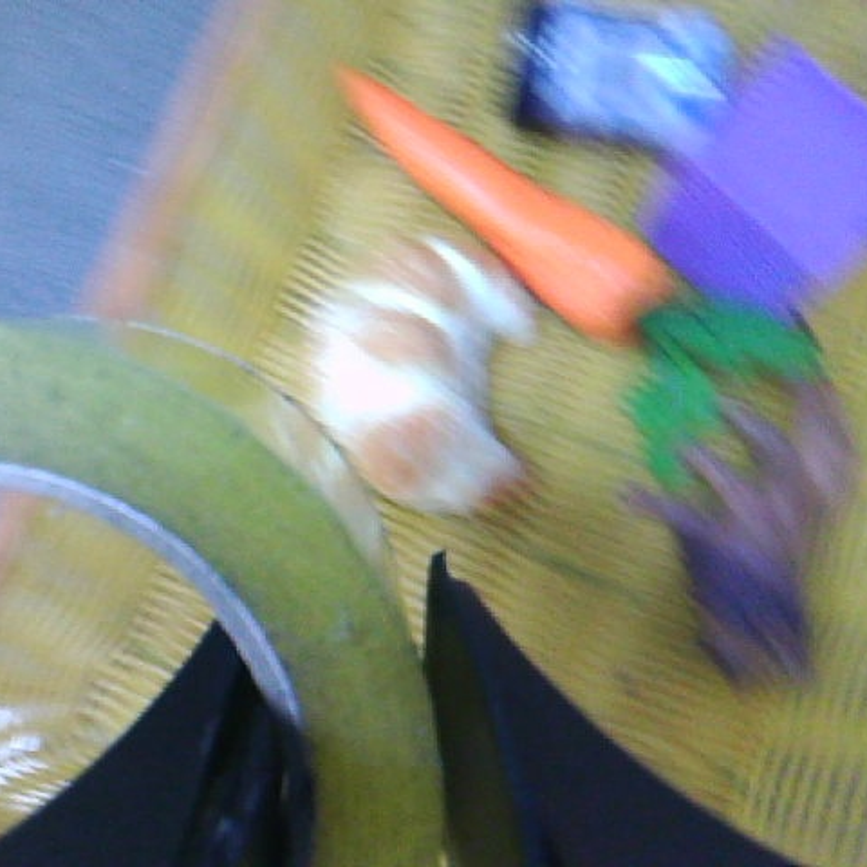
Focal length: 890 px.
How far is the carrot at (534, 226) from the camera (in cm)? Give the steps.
Physical span: about 15.1 cm
Opposite edges: (338, 72), (644, 312)
Span in pixels = sqrt((644 - 338)^2 + (312 - 72)^2) = 389 px
Distance from the camera = focal length * physical span / span in pixels = 890 * 15.1 / 389 = 34.5 cm
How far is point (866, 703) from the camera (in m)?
0.302
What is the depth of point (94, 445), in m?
0.096
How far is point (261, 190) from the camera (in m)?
0.332
